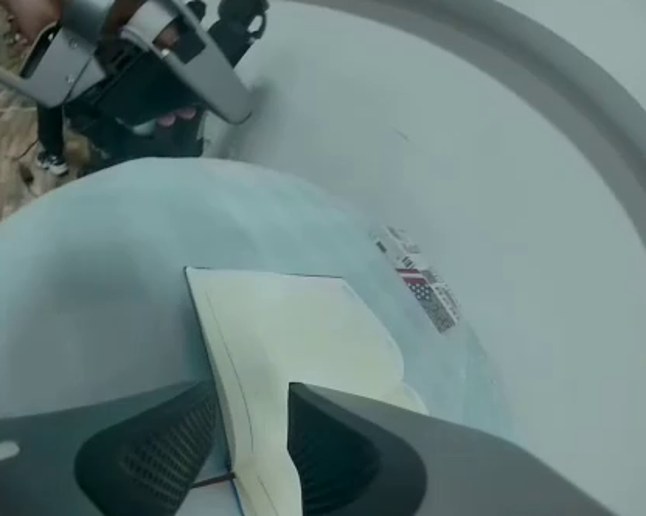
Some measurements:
[INFO] deeper of pixel x=249, y=56 and pixel x=121, y=227: Pixel x=249, y=56
[INFO] d(pixel x=146, y=185, pixel x=440, y=132): 85.2 cm
[INFO] range to pixel x=440, y=132: 73.1 cm
[INFO] pixel x=461, y=174 depth from viewpoint: 71.0 cm
[INFO] camera range to pixel x=437, y=223: 76.0 cm
